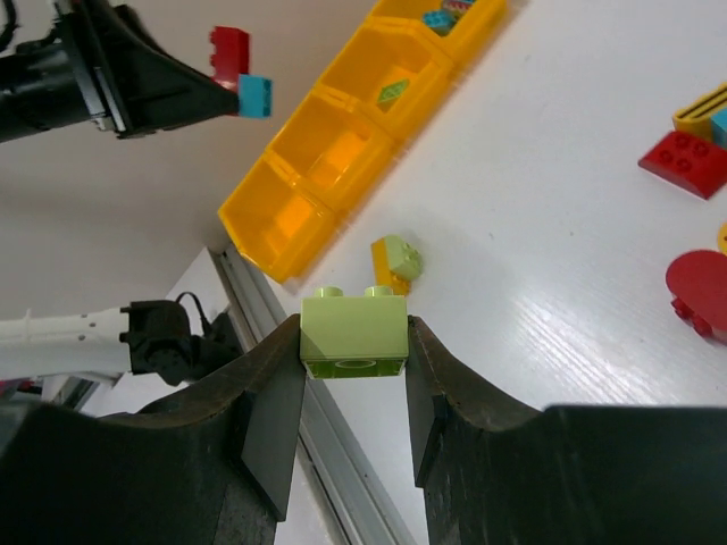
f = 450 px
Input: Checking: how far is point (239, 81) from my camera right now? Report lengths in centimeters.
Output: ~34.2 cm
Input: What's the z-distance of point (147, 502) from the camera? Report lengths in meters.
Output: ~0.051 m
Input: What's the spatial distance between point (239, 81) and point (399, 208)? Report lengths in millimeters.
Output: ~255 mm
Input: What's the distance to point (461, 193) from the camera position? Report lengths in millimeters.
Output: ~492 mm
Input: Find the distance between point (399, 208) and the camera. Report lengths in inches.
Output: ~21.5 in
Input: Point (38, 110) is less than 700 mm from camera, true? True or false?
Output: True
